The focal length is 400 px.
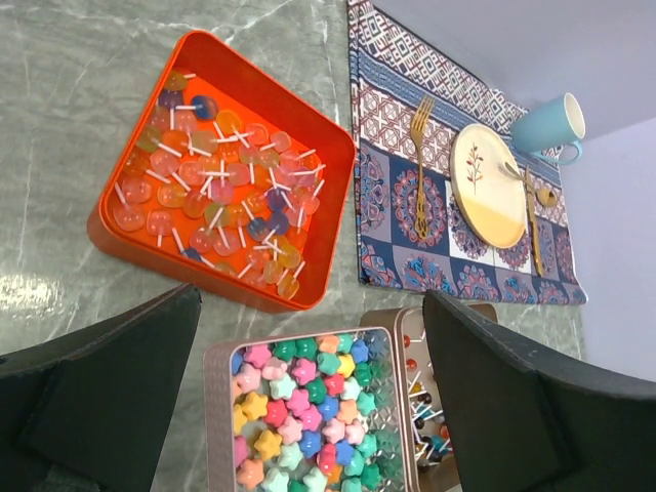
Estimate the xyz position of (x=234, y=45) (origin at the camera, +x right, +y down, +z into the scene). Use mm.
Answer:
(-93, -205, 403)

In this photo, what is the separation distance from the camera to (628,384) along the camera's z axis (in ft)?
0.221

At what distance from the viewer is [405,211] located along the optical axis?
518 millimetres

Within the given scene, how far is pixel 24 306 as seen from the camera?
0.860ft

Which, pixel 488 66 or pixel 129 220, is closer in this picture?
pixel 129 220

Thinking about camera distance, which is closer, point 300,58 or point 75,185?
point 75,185

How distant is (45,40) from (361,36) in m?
0.362

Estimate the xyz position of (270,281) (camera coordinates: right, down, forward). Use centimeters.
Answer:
(-5.2, 3.0, 36.8)

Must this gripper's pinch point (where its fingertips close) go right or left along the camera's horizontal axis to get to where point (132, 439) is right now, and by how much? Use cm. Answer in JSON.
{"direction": "left", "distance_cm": 4.3}

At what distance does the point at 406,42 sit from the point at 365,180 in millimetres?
263

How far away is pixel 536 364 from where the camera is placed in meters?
0.080

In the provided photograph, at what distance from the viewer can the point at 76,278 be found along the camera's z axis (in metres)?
0.283

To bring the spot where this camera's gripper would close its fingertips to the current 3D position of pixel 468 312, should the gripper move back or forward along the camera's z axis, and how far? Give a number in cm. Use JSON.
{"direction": "back", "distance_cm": 3.3}

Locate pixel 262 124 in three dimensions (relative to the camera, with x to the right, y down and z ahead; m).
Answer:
(-0.064, -0.124, 0.402)

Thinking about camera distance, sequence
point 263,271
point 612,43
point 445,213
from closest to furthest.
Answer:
1. point 263,271
2. point 445,213
3. point 612,43

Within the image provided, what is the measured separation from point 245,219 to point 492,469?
0.310 metres

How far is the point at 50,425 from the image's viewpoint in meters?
0.070

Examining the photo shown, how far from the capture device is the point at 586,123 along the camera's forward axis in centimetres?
83.1

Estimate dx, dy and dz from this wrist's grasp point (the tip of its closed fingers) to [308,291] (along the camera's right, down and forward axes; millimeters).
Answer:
(-11, 21, 215)

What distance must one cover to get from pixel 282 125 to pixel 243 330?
206 millimetres

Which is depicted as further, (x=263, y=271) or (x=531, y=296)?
(x=531, y=296)

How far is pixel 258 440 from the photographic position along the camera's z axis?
1.087 feet

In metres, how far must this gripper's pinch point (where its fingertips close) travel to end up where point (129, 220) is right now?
0.216

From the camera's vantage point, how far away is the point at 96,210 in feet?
0.856

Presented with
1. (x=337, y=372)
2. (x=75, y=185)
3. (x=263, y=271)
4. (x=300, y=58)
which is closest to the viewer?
(x=75, y=185)

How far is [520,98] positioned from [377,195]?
48.6 centimetres
